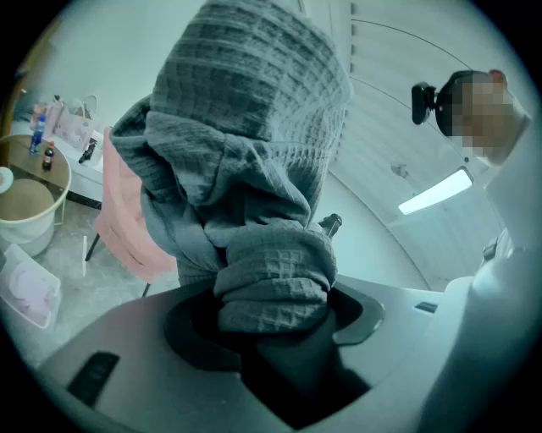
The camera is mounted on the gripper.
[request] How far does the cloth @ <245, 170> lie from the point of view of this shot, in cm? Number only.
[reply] 6.9
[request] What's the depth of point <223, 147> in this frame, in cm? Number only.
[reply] 6.1
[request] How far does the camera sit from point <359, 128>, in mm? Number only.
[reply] 1516
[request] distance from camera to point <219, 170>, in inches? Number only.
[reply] 2.6
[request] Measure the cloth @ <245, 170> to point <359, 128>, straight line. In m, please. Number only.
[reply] 2.368
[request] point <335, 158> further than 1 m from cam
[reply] yes
